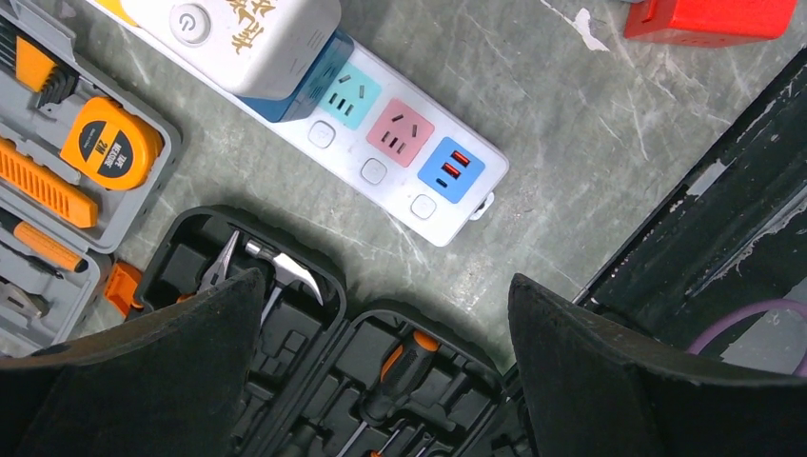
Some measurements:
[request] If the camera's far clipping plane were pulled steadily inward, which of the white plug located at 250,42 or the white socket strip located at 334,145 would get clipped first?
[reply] the white socket strip
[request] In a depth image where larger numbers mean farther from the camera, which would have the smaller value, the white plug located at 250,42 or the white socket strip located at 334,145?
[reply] the white plug
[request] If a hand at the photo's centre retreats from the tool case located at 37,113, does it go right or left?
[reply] right
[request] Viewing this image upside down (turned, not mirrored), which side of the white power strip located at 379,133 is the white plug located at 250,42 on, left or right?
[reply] right
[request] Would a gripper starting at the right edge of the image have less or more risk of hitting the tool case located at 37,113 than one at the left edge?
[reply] less
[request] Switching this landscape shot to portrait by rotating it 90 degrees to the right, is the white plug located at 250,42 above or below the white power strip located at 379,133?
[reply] above
